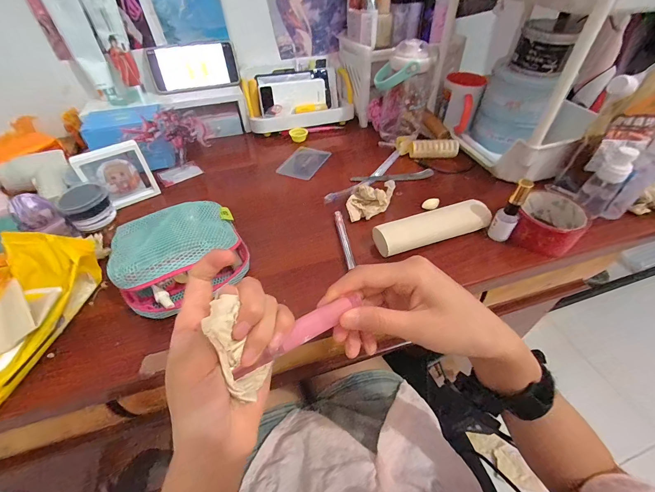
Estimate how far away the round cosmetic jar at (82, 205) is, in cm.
43.7
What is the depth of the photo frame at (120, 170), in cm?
47.2
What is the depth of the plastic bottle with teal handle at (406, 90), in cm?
59.6
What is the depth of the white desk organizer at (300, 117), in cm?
67.8
